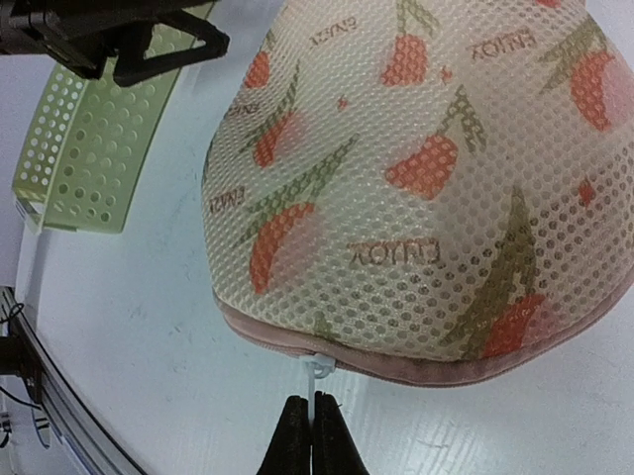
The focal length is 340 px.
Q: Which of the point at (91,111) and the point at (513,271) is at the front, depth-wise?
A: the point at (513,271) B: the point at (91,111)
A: A
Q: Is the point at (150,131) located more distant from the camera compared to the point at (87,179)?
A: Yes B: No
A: A
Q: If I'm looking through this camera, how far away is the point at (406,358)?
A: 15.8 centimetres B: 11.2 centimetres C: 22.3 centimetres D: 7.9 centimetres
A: D
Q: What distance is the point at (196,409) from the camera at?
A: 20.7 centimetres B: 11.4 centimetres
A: A
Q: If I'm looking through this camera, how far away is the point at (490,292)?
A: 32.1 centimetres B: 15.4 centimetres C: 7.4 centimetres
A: C
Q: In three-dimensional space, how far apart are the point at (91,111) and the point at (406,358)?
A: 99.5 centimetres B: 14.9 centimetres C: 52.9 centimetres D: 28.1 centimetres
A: D
